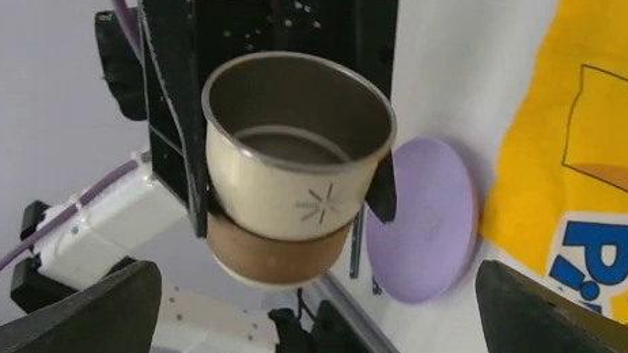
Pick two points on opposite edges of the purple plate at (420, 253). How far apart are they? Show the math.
Actual size: about 19.5 cm
Opposite edges: (422, 139), (422, 300)
Size in pixels = 300 - 139 = 161 px
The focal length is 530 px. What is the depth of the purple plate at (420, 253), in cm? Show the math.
Distance from the camera = focal length * actual size / size in pixels = 530 * 19.5 / 161 = 64.2 cm
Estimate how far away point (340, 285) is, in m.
0.807
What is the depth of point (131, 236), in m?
0.430
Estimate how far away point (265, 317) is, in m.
0.660
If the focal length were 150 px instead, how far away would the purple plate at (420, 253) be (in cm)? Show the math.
Distance from the camera = focal length * actual size / size in pixels = 150 * 19.5 / 161 = 18.2 cm
